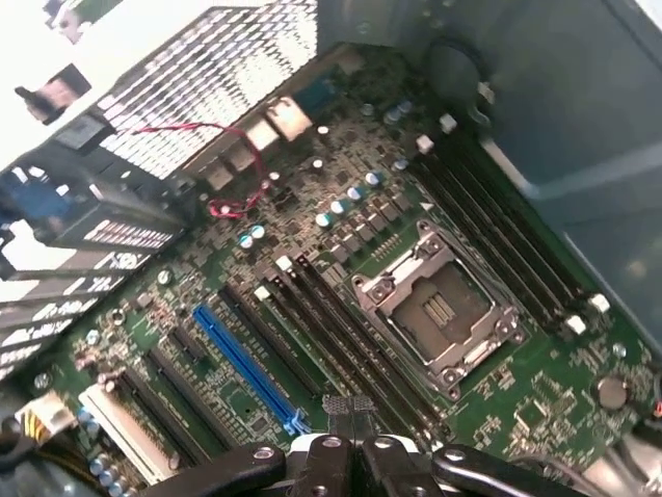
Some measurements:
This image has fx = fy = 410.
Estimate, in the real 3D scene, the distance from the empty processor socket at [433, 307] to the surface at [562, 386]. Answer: Approx. 10.1 cm
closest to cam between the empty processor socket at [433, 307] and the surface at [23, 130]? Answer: The surface at [23, 130]
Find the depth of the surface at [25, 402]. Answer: Approx. 25.2 cm
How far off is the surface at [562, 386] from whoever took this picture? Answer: Approx. 26.7 cm
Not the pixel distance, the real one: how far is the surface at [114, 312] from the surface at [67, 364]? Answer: Approx. 4.5 cm
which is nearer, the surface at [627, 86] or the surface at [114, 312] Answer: The surface at [627, 86]
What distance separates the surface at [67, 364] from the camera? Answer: Approx. 25.7 cm
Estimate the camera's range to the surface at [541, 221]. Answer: Approx. 27.2 cm
